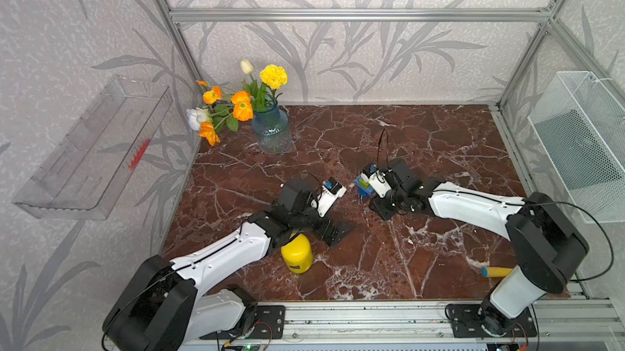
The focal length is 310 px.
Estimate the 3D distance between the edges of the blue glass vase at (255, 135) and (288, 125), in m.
0.111
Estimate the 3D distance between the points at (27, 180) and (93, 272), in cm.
27.4
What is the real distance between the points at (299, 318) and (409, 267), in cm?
31.3
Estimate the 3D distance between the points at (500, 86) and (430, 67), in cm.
30.6
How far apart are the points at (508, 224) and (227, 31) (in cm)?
97.2
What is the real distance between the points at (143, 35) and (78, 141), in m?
0.359
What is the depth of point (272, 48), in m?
1.084
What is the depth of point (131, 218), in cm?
82.8
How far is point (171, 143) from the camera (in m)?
1.018
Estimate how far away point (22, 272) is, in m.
0.548
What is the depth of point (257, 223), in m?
0.618
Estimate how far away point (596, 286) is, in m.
0.822
